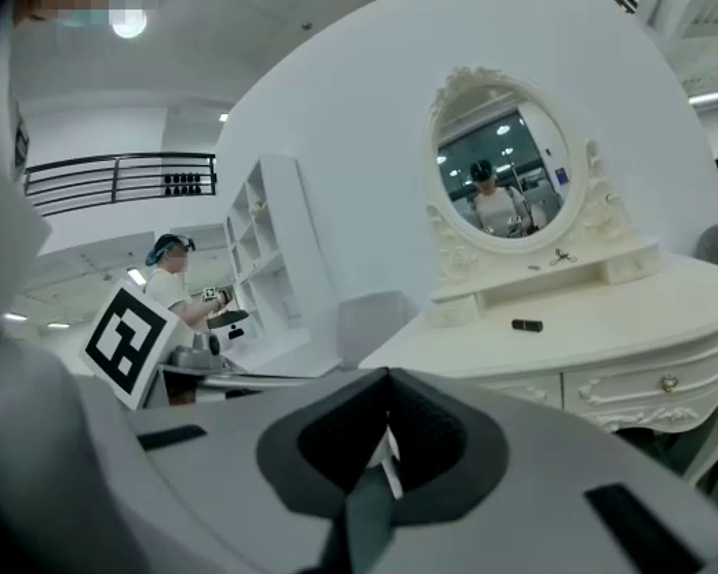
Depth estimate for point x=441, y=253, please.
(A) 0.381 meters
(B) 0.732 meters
B
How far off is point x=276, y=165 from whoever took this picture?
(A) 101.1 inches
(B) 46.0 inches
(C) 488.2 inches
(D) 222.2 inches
B
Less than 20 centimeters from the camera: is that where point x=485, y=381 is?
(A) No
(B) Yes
A
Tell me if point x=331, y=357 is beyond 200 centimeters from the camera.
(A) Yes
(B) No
B
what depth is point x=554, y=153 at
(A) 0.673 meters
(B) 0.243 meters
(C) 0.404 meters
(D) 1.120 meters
C
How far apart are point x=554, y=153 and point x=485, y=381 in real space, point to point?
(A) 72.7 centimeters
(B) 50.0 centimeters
A
